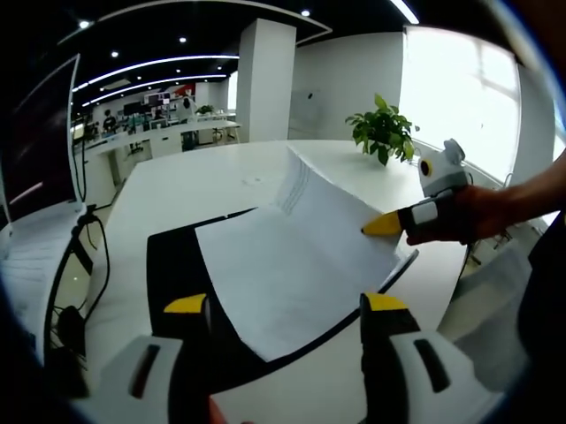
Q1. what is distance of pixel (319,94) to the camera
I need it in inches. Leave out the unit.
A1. 111.4

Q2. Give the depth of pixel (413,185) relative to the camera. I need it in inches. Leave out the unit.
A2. 27.8

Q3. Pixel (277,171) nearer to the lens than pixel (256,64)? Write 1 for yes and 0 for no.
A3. 1

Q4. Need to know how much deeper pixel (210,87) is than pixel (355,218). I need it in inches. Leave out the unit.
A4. 215.9

